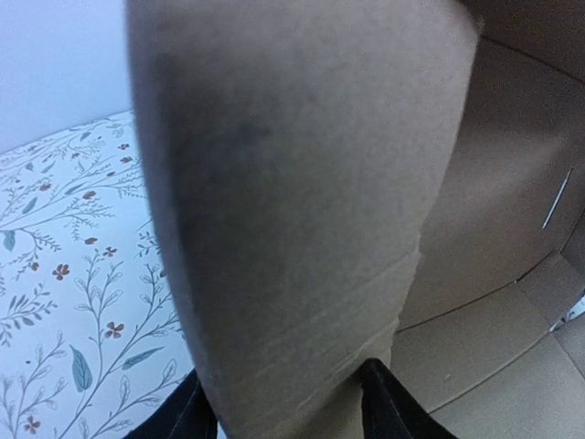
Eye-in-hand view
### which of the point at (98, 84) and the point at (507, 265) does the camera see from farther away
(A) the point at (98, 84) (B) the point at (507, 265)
A

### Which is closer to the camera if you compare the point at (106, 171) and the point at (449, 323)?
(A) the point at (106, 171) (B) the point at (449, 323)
B

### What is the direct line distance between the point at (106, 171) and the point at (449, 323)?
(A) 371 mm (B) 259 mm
A

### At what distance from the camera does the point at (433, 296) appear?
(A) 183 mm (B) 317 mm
A

